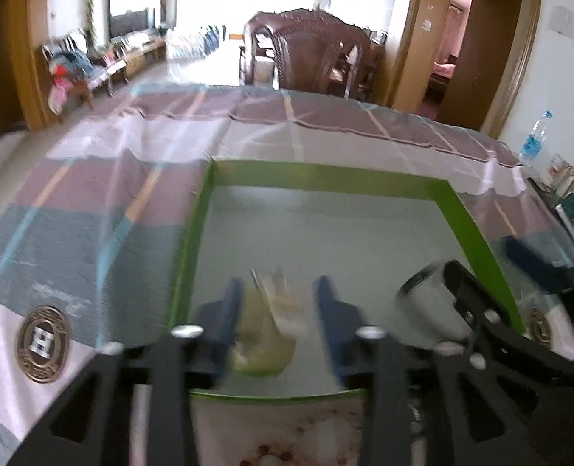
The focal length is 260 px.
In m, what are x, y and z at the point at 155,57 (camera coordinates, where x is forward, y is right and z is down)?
(3.195, -2.180, -2.886)

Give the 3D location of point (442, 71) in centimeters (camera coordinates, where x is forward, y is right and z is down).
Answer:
(355.5, 297.0, -296.6)

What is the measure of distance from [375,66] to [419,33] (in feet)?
2.137

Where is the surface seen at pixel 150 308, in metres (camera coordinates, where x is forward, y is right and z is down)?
(0.201, -0.120, 0.068)

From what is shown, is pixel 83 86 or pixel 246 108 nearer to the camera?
pixel 246 108

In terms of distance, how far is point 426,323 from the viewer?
22.3 centimetres

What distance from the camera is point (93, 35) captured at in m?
1.912

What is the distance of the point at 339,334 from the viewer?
0.264ft

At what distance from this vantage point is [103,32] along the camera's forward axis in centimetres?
208.9

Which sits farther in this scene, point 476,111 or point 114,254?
point 476,111

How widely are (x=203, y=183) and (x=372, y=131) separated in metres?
0.415

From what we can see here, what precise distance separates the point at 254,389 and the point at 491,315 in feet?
0.540

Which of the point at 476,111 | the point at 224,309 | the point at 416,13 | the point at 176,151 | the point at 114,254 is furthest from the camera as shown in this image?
the point at 476,111

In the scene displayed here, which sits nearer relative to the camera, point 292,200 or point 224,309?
point 224,309

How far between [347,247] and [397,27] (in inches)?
89.70

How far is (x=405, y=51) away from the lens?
5.121 ft

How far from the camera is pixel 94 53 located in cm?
185.4

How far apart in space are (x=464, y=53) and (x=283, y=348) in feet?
11.576

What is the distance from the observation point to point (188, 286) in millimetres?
174

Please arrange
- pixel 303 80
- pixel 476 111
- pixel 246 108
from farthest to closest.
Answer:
pixel 476 111, pixel 303 80, pixel 246 108

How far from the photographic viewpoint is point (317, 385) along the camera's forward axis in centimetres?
17.8

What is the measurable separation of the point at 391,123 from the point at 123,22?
4.445 metres

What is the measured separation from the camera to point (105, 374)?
0.053m
